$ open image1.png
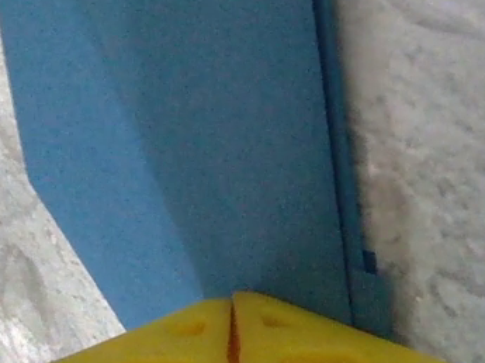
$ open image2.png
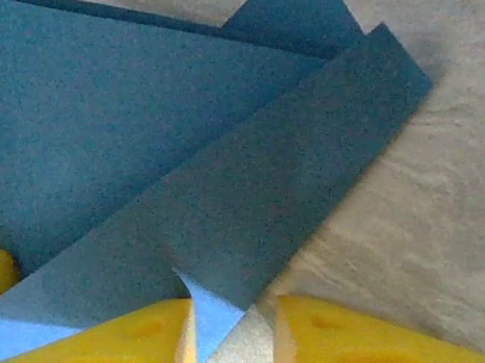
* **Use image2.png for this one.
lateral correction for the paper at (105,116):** left
